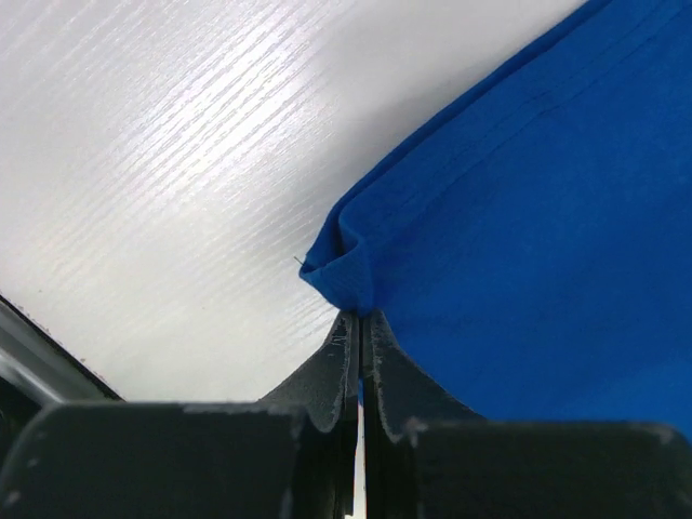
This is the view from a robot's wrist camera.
The estimated depth of pixel (296, 223) from the camera is 17.0 cm.
From where the picture was taken, pixel (40, 240) is about 17.1 cm away.
Between pixel (335, 420) and pixel (274, 168), the nearer to the camera turns out to be pixel (335, 420).
Pixel (241, 254) appears at a camera distance of 17.4 cm.
The estimated distance from pixel (335, 420) to pixel (40, 240) is 15.2 cm.
Pixel (292, 93) appears at a camera distance of 15.3 cm.
From the viewpoint of this photo, pixel (157, 244) is 17.2 cm away.
